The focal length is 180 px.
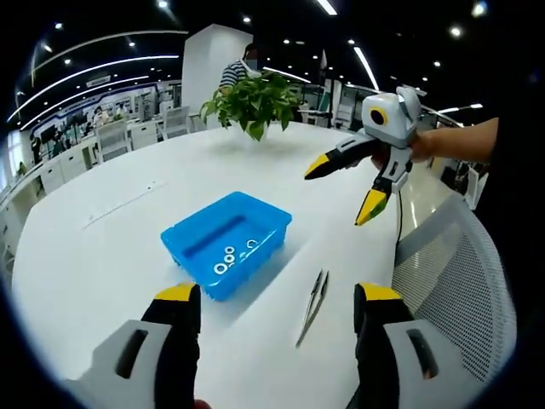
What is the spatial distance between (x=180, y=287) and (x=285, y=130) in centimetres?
129.5

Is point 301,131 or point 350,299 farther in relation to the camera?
point 301,131

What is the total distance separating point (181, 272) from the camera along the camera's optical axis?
0.739 feet

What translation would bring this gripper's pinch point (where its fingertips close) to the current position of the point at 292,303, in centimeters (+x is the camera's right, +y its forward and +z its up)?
(1.7, 9.0, -6.8)

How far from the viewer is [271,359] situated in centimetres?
14.1

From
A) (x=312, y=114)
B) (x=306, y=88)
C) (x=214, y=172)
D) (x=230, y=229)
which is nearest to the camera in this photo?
(x=230, y=229)

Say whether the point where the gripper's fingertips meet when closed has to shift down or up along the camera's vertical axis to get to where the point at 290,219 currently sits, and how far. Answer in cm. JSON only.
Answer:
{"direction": "up", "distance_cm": 3.7}

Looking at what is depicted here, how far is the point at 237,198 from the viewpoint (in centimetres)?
32.4

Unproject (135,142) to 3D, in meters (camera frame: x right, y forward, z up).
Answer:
(-1.850, 1.732, 0.825)

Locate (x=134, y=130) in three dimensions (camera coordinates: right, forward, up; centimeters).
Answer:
(-184.9, 166.5, 97.6)

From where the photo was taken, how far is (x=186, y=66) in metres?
2.514

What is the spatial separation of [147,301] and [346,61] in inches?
224.55

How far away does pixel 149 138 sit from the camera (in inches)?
74.97

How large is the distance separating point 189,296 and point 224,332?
121 millimetres

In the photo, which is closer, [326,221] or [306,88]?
[326,221]

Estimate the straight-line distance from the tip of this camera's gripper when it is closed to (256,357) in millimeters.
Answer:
111

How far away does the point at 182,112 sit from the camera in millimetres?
2342

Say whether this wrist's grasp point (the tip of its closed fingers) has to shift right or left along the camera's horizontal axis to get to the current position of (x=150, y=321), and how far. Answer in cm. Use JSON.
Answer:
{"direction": "left", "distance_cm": 6.3}

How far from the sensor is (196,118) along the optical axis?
251.8cm

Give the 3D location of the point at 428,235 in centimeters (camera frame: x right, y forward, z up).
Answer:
(28.4, 24.2, -5.6)

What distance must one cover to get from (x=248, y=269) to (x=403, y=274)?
11.11 inches

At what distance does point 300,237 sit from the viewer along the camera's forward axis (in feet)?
1.031

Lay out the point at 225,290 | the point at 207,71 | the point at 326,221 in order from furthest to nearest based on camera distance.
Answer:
the point at 207,71 > the point at 326,221 > the point at 225,290

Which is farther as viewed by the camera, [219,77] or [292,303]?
[219,77]

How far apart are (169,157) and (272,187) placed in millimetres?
488

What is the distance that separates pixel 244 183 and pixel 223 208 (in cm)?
17.5

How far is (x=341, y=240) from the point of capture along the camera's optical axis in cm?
31.2
